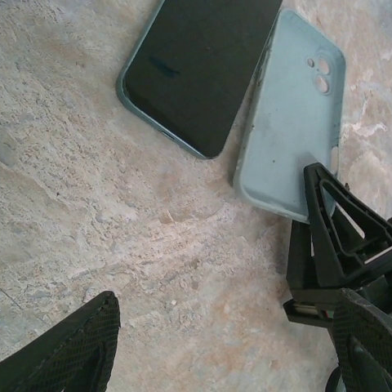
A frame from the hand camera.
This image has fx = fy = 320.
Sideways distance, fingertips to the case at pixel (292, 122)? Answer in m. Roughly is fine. Right: 0.05m
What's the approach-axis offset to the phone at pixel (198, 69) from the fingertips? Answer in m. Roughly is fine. 0.12m
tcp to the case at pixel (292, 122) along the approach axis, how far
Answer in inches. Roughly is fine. 6in
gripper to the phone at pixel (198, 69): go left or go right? Left
